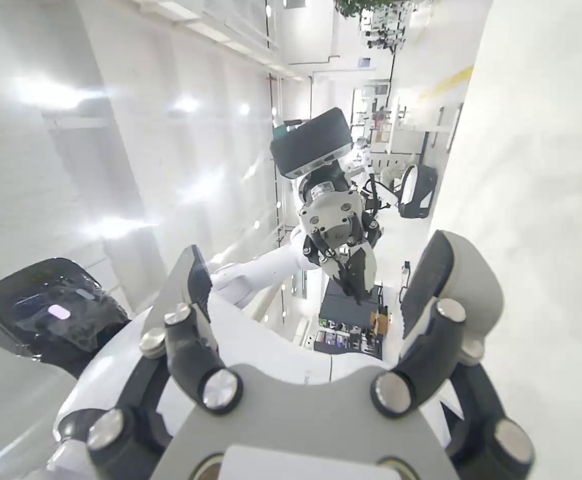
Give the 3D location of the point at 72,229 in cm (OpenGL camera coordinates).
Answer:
(-375.9, 20.2, -425.8)

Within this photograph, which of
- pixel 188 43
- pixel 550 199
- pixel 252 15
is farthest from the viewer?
pixel 252 15

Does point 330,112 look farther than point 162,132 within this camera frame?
No

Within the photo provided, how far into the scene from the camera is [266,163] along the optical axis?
786.5cm

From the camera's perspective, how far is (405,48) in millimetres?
5341

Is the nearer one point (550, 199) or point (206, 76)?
point (550, 199)

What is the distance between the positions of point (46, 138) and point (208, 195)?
294.1 centimetres

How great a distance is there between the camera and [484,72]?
407 mm

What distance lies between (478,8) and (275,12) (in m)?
6.54

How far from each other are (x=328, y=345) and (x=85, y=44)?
25.820 feet

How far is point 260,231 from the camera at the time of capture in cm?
824.6

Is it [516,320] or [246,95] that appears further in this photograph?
[246,95]

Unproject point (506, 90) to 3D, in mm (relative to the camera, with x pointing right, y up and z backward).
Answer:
(350, 243, -327)

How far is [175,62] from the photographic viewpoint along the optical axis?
4968 millimetres

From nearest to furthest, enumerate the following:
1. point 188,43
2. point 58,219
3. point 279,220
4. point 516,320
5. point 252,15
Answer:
point 516,320
point 58,219
point 188,43
point 252,15
point 279,220

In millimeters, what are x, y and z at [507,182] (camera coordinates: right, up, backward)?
(314, 84, -297)

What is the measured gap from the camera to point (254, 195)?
7636mm

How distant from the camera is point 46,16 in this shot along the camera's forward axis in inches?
146.34

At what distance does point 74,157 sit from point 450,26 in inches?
241.71

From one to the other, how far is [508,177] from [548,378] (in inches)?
9.87

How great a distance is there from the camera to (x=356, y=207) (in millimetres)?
241

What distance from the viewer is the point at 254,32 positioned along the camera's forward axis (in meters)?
5.87

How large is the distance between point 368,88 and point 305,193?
7548mm
